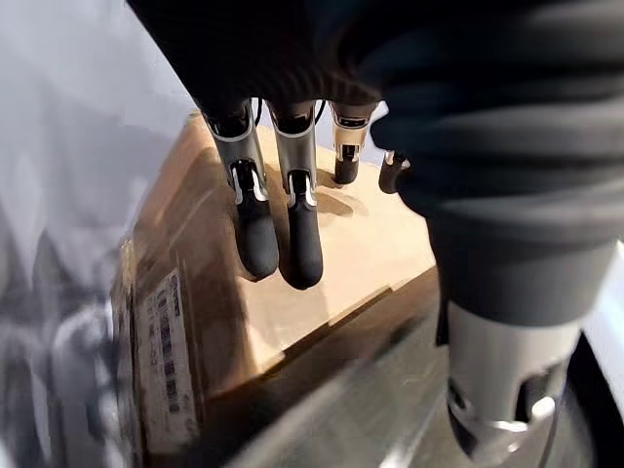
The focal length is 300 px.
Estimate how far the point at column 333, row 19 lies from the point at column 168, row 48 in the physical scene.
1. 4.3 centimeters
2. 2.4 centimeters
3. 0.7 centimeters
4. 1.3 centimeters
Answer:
1.
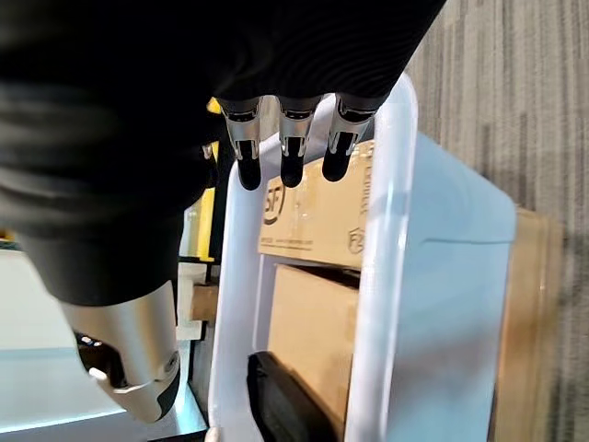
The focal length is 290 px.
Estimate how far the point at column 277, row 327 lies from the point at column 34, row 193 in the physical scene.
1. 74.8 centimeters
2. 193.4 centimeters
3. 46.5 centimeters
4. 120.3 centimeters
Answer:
3.
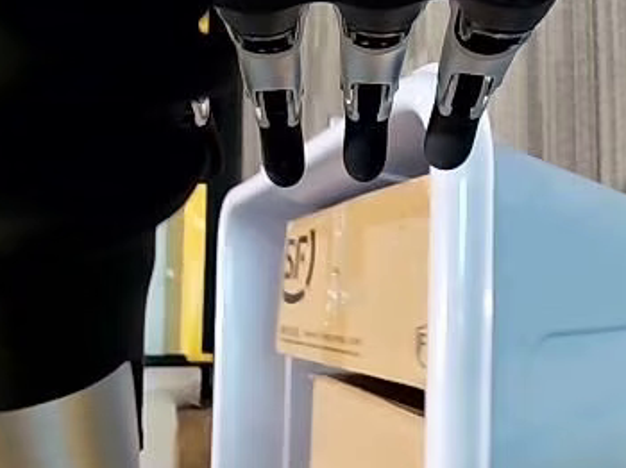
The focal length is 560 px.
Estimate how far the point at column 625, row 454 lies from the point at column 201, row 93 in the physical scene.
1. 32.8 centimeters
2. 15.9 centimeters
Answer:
1.
